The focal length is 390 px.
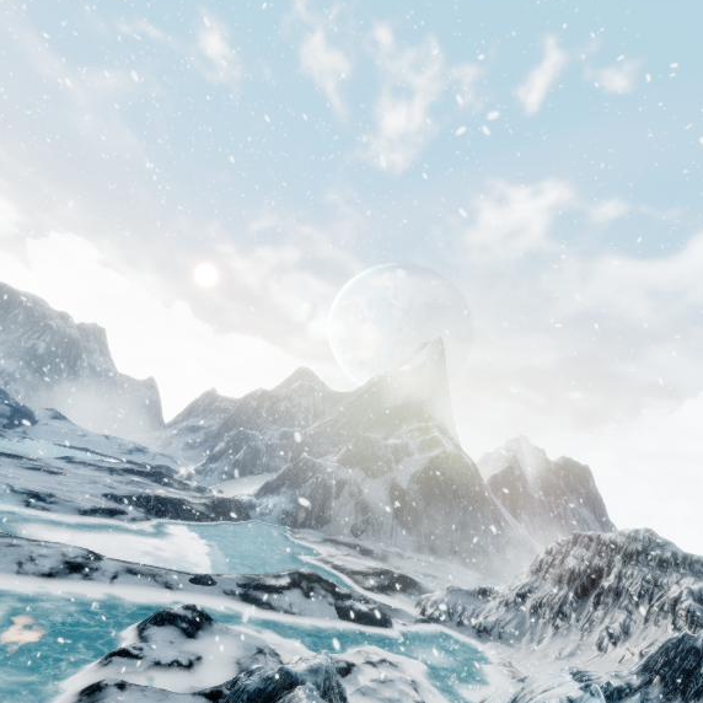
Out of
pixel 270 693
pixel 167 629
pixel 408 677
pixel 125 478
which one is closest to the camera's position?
pixel 270 693

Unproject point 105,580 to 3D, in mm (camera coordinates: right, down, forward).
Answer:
(-6440, 6082, 10170)

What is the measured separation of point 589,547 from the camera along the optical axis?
51.6 feet

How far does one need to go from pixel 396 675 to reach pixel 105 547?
11.3m

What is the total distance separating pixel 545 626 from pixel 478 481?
95.5 ft

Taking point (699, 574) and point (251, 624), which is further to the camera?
point (699, 574)

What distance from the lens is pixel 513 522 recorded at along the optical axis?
4465cm

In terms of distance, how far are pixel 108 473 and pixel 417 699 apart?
29798mm

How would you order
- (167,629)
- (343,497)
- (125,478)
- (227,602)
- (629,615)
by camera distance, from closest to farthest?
(167,629)
(227,602)
(629,615)
(125,478)
(343,497)

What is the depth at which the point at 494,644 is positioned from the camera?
1349 centimetres

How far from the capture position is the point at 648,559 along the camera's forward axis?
14.2 m

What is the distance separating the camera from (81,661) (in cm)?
706

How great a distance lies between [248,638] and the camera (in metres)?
9.01

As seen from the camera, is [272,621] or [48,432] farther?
[48,432]

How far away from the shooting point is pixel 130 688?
5.79 meters

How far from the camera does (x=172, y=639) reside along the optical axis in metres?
7.93

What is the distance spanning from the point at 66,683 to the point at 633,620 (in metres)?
15.6

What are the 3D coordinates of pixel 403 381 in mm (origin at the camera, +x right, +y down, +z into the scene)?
(8870, 5647, 66287)

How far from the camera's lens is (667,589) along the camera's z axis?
13.0 m

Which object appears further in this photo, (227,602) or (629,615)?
(629,615)

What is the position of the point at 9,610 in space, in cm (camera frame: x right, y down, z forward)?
(-703, 538, 798)

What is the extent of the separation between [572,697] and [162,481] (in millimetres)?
31917

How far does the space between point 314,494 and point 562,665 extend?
24.2 meters
